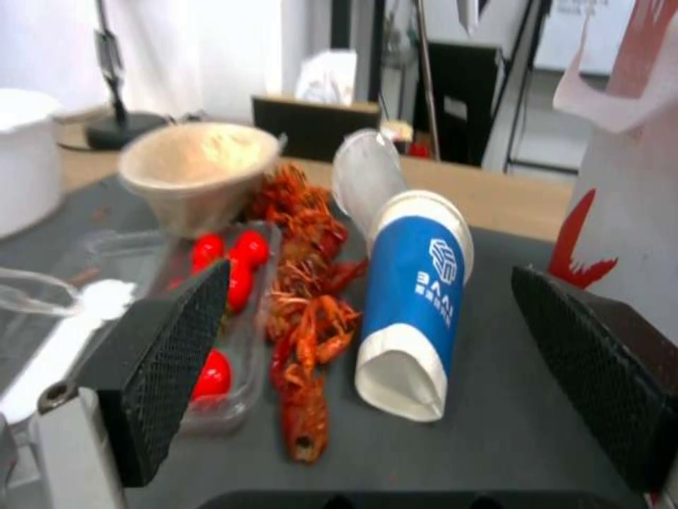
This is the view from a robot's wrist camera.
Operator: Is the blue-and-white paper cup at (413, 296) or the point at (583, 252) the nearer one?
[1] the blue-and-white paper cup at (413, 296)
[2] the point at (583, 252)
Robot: [1]
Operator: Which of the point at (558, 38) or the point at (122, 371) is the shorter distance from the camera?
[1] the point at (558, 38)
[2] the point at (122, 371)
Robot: [2]
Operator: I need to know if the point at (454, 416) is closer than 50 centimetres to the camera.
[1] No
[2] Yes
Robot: [2]
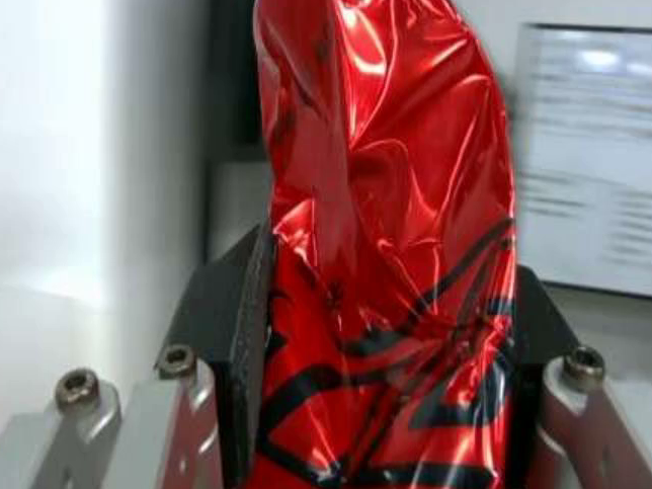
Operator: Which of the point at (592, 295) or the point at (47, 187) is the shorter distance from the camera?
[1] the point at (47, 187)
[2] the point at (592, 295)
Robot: [1]
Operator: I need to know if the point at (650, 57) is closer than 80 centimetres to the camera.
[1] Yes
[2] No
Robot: [2]
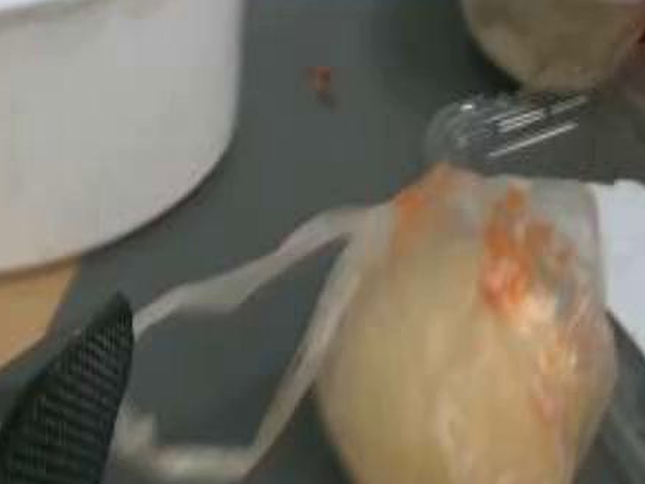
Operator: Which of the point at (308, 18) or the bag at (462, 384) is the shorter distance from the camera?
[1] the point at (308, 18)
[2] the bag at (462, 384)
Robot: [2]
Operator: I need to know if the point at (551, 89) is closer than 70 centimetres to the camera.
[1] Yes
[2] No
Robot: [1]
